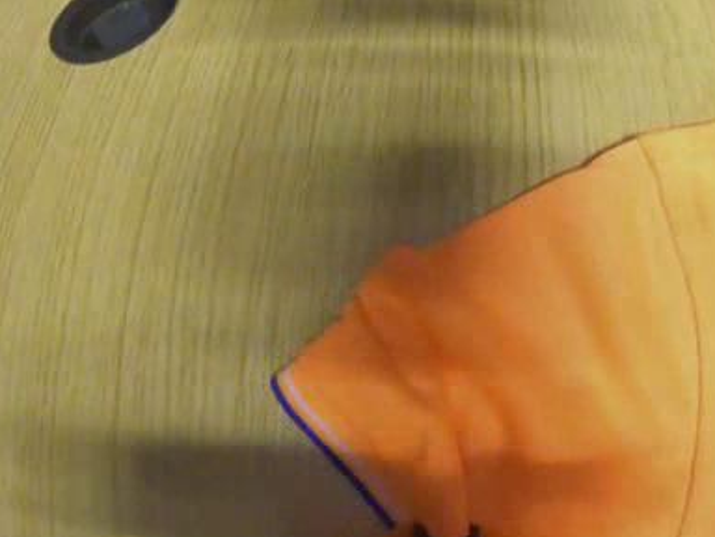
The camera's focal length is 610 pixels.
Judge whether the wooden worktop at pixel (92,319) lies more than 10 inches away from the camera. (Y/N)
N

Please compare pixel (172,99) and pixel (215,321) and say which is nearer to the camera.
That would be pixel (215,321).

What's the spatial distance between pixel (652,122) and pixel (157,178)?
Somewhere around 6.4 inches.

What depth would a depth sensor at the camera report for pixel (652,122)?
It's 6.8 inches away.

